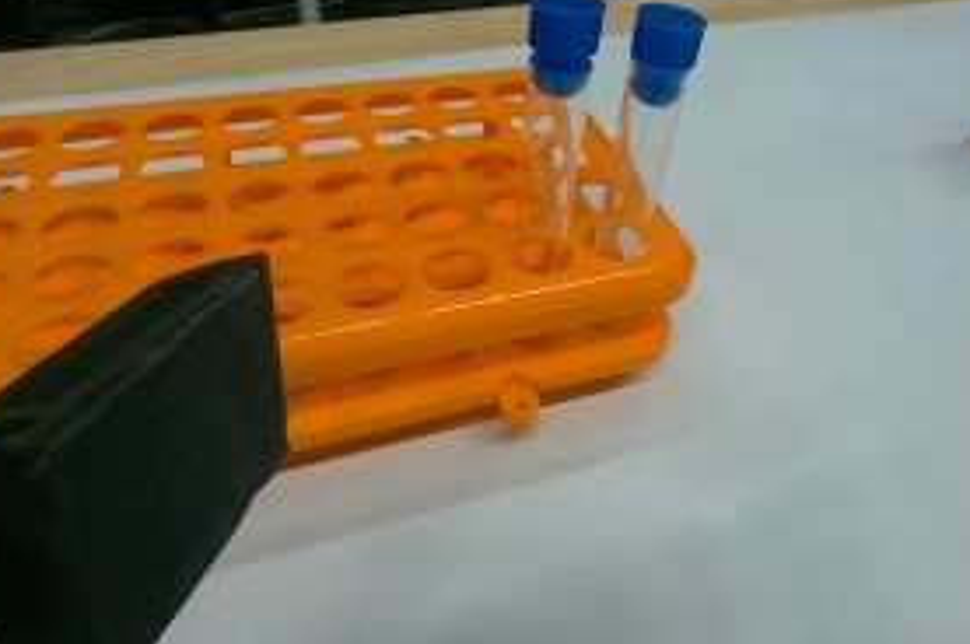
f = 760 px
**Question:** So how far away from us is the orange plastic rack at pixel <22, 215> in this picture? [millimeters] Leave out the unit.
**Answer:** 200

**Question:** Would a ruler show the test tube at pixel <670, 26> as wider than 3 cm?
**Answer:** Nope.

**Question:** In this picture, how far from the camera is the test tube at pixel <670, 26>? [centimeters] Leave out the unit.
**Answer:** 16.7

